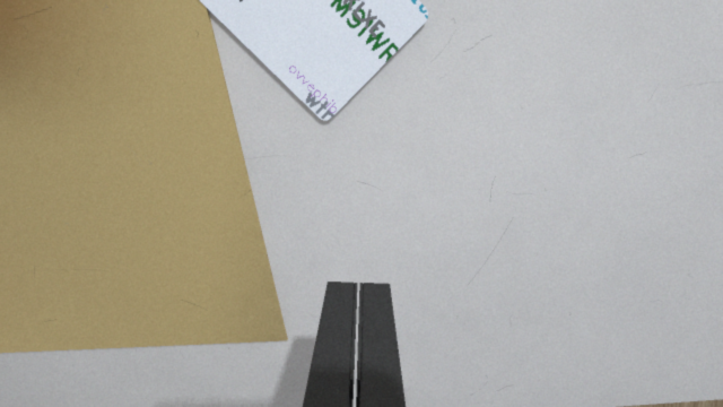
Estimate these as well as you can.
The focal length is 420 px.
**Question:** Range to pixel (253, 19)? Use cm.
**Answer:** 14.8

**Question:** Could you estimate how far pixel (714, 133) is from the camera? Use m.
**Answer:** 0.155

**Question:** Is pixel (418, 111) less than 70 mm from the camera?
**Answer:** no

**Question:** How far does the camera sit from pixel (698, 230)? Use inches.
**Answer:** 6.7

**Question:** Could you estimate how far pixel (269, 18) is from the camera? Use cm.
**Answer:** 14.7

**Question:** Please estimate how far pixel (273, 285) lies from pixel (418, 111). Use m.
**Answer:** 0.103

